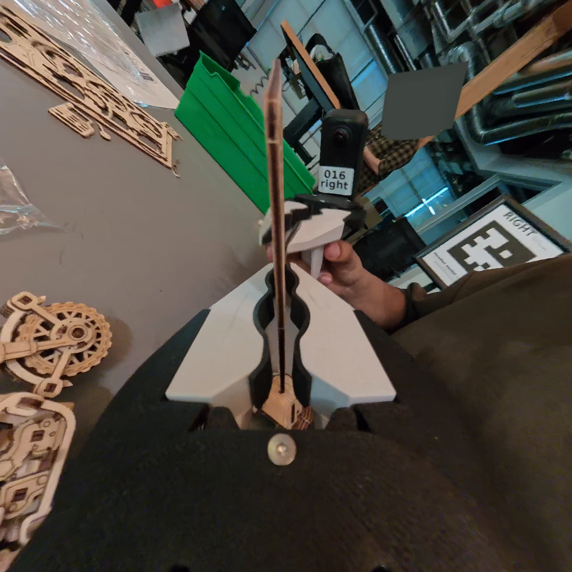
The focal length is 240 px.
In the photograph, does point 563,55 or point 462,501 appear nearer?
point 462,501

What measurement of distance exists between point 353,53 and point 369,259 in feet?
17.800

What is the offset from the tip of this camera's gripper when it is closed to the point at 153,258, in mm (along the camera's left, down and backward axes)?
(117, -10, -59)

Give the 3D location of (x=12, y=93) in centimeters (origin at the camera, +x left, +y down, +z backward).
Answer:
(22.2, -15.6, -19.5)

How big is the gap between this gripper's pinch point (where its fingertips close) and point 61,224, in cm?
15.9

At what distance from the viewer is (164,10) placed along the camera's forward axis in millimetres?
2168

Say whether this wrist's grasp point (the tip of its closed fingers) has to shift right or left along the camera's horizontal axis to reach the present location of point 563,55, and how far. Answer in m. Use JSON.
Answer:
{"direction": "right", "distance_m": 2.040}

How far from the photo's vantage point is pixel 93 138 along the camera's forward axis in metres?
0.237

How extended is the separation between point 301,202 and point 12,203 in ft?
0.703

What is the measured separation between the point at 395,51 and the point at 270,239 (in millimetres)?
6328

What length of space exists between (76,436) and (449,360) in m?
0.309

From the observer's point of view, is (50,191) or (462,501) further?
(50,191)

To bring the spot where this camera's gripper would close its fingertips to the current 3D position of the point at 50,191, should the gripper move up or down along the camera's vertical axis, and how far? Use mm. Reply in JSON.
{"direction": "up", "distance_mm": 54}

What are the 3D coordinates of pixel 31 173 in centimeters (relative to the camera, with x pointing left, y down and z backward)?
(18.0, -7.9, -17.0)

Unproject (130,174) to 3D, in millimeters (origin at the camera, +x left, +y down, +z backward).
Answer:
(162, -116, -249)

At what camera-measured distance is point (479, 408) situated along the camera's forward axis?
0.206m

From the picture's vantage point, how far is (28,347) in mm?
91

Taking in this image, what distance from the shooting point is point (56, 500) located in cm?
10.0

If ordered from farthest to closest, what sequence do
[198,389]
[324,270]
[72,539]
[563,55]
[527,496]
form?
[563,55] > [324,270] > [527,496] > [198,389] > [72,539]

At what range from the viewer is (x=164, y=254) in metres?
0.225

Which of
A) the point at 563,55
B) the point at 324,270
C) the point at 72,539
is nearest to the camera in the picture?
the point at 72,539

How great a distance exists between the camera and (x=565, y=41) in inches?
81.30

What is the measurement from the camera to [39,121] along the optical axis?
199 millimetres

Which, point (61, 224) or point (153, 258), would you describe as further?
point (153, 258)

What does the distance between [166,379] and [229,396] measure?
19 mm

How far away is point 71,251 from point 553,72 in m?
3.203

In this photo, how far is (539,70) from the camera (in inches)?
76.14
